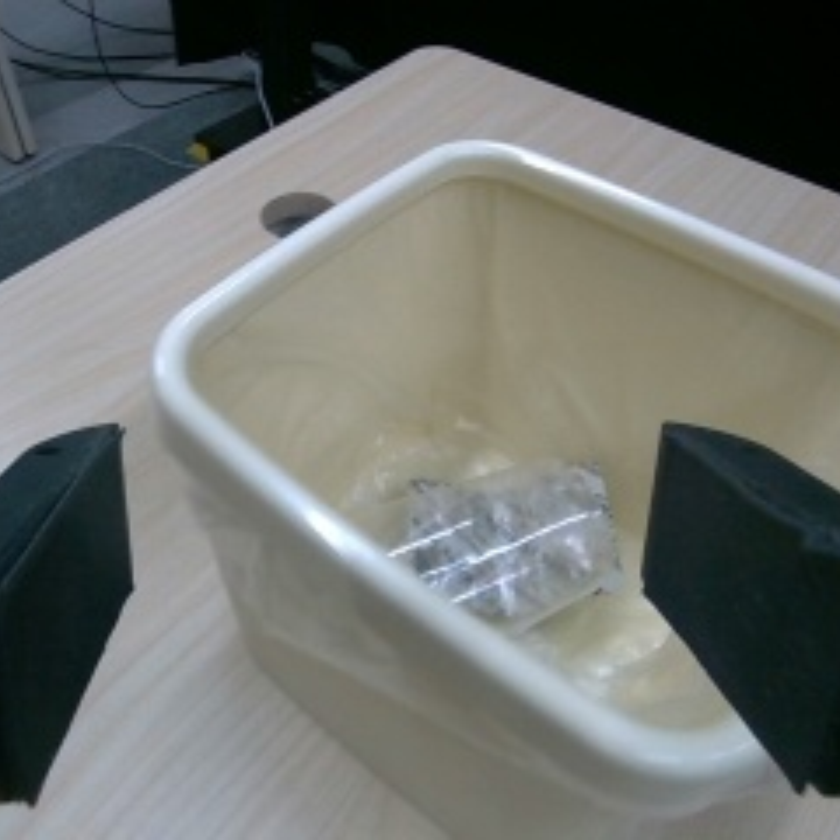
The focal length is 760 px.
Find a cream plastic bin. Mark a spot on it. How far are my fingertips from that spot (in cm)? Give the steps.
Where the fingertips would meet: at (401, 464), depth ≈ 11.2 cm
Cream plastic bin: at (498, 316), depth ≈ 29.3 cm
Forward = object depth - fingertip depth = 29.3 - 11.2 = 18.1 cm
Right of the fingertips ≈ 5.5 cm
Down from the fingertips ≈ -4.6 cm
Straight-line distance = √(forward² + right² + down²) = √(18.1² + 5.5² + (-4.6)²) = 19.5 cm
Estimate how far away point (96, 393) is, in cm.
37.7
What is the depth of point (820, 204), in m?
0.480
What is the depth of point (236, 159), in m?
0.510
